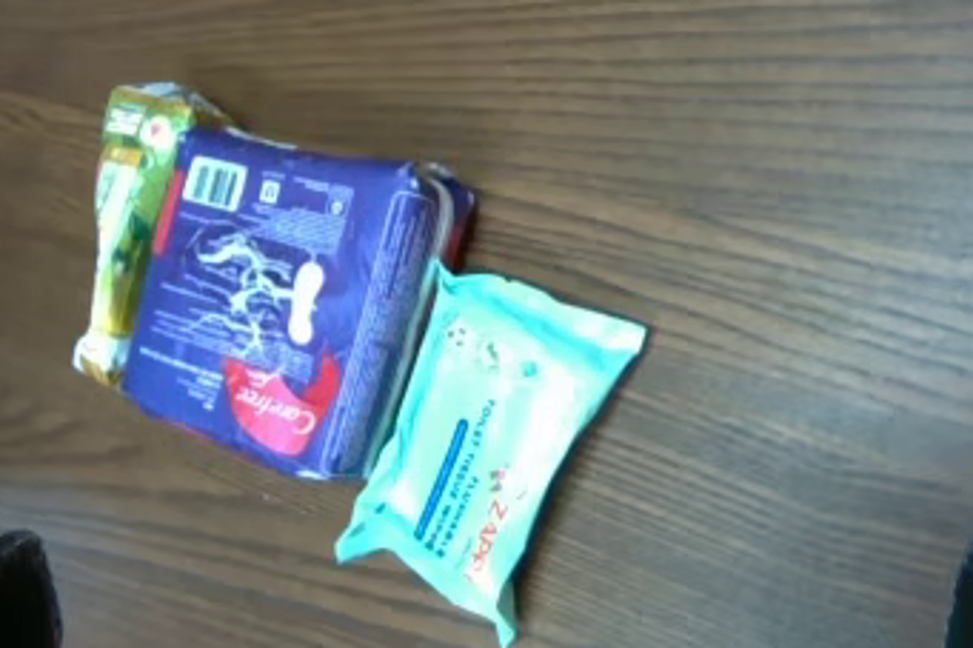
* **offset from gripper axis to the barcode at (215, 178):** 11.8 centimetres to the left; 6.2 centimetres down.
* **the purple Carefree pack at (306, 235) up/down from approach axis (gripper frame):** 7.2 centimetres down.
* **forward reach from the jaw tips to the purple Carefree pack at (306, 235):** 25.2 centimetres.
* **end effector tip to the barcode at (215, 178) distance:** 31.6 centimetres.
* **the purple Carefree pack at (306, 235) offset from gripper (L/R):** 7.4 centimetres to the left.
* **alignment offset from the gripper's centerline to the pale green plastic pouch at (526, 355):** 0.9 centimetres to the right; 10.7 centimetres down.
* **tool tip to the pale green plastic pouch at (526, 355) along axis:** 22.3 centimetres.
